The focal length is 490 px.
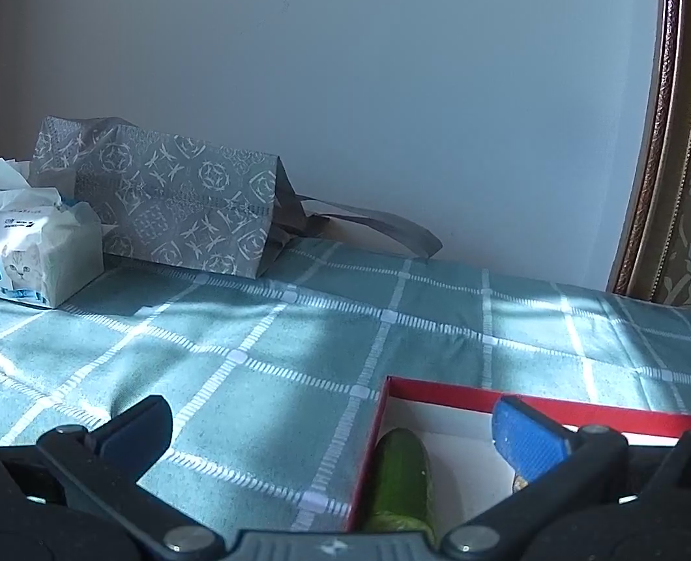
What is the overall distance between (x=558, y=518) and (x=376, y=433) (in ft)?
0.63

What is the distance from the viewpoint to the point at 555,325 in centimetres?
44.6

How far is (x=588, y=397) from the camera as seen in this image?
0.34 meters

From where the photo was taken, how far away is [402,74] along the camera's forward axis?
633mm

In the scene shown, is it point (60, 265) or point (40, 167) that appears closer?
point (60, 265)

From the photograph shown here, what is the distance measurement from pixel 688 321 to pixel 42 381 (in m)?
0.66

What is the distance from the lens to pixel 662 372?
0.38 m

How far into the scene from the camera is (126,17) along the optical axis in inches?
27.03

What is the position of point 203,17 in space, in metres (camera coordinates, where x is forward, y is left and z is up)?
(0.665, 0.223, 0.416)

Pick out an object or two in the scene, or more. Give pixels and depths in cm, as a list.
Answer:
- checked cloth [218,337]: 36.3 cm

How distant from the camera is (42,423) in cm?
24.3

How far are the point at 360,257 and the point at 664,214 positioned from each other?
41.4cm

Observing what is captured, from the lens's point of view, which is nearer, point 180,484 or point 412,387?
point 180,484

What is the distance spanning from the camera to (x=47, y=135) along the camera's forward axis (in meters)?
0.44

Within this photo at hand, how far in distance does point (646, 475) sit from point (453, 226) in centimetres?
62.1

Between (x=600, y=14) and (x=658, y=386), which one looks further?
(x=600, y=14)

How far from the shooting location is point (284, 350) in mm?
362

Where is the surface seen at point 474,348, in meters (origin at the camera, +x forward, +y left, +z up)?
(0.392, -0.107, -0.057)
